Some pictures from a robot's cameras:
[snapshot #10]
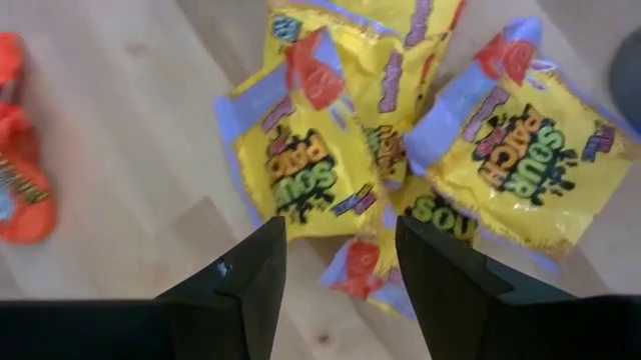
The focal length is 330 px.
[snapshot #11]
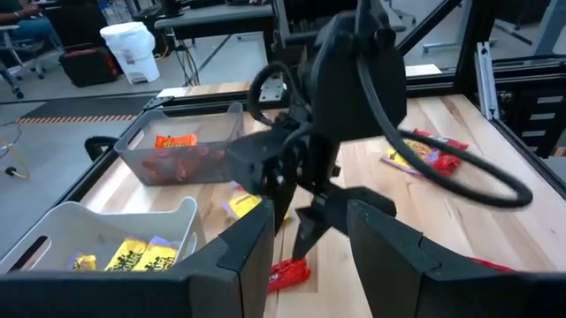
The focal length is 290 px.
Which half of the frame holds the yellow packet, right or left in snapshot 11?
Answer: left
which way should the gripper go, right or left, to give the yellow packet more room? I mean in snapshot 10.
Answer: left
